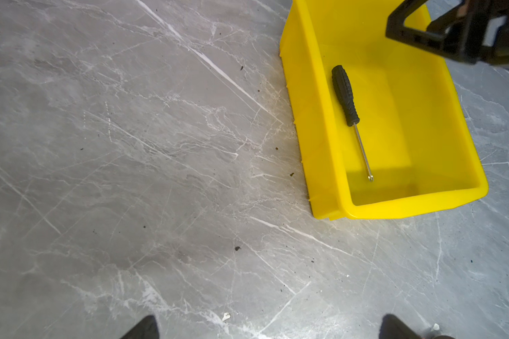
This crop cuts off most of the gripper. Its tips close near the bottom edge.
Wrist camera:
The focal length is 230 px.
### Please tell me the depth of the bin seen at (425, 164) as seen from the camera. (in millimetres) Number only.
295

### need to line the fingers up with the screwdriver, which way, left or right?
right

### For the bin, what's the left/right correction for the gripper, in millimetres? Number only. Use signs: + is right.
195

### In the camera's picture, would you move the gripper up or down to point at the screwdriver?
up

### Would the screwdriver remain out ahead of the end effector after it moves 130 mm forward? True or false?
true

